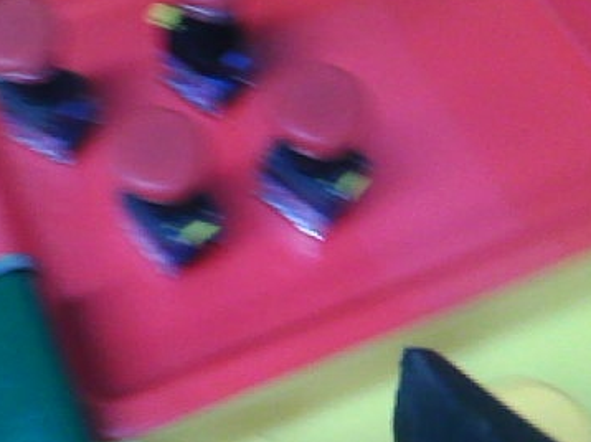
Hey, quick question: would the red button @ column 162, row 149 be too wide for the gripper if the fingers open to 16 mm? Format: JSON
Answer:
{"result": true}
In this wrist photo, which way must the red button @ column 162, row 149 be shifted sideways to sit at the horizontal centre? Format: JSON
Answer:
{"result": "right"}
